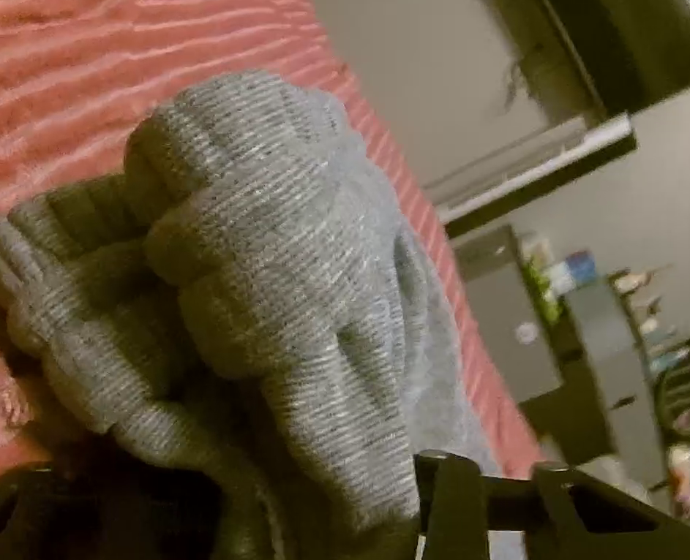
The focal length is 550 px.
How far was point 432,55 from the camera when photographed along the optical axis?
1.645m

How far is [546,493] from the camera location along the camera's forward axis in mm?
85

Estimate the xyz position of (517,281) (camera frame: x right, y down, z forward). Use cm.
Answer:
(45.0, 0.0, 138.6)

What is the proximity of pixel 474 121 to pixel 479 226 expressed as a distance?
386 millimetres

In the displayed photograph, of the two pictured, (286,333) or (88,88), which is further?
(88,88)

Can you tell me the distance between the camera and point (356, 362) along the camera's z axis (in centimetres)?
10.0

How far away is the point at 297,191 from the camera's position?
96 mm

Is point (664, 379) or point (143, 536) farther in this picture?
point (664, 379)

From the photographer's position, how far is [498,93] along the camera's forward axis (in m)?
1.649

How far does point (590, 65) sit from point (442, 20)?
48.9cm

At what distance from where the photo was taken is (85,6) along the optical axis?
0.534 ft

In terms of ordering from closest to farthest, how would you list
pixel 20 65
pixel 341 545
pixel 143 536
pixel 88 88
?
pixel 143 536 < pixel 341 545 < pixel 20 65 < pixel 88 88

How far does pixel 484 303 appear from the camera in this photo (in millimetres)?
1419

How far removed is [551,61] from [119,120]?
171.9 cm

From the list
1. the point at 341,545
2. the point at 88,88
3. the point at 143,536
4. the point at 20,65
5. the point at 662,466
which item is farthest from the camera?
the point at 662,466

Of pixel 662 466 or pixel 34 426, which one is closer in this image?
pixel 34 426

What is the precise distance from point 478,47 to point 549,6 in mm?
272

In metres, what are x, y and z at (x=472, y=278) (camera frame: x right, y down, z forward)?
(0.334, -0.004, 1.418)

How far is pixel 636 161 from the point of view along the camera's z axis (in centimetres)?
155.2

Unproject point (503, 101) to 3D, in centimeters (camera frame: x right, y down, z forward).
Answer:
(51.5, -57.1, 165.4)

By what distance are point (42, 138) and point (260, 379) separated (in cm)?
9.6

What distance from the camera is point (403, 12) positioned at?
5.287 ft
